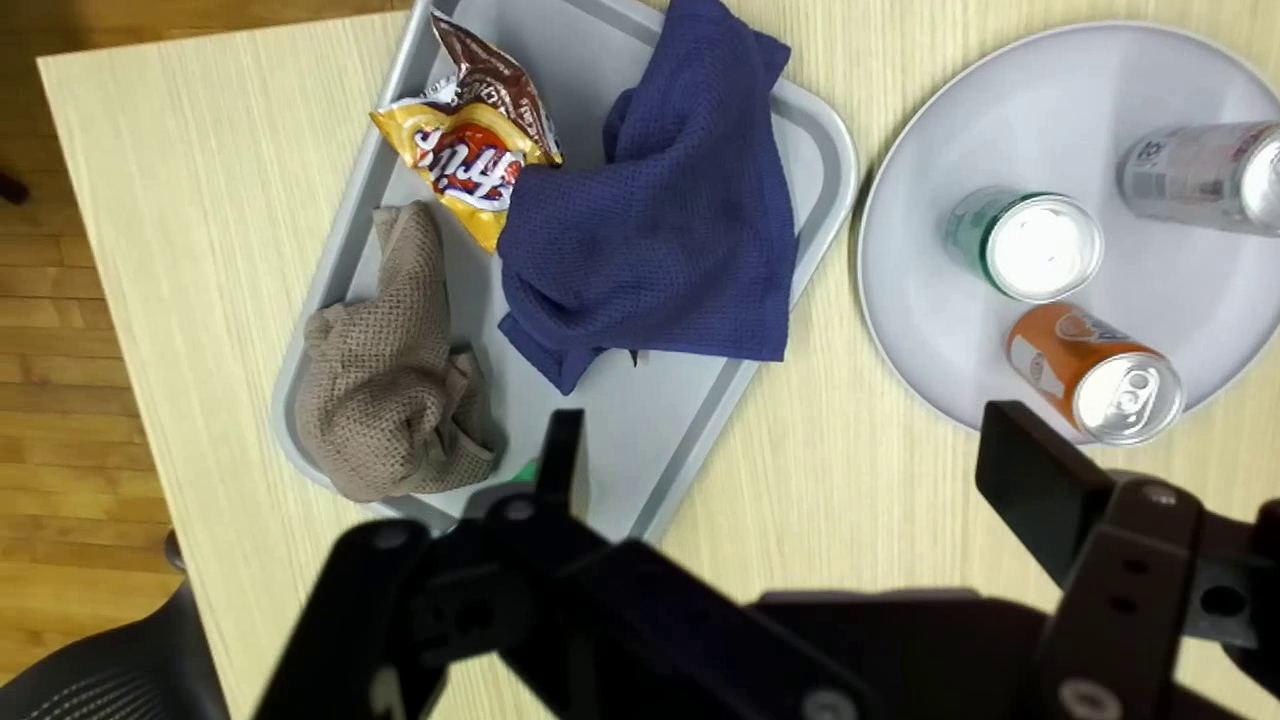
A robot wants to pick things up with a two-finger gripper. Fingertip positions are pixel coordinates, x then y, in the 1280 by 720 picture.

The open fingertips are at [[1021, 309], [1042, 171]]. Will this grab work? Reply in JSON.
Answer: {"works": true}

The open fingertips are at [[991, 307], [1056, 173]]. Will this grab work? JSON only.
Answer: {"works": true}

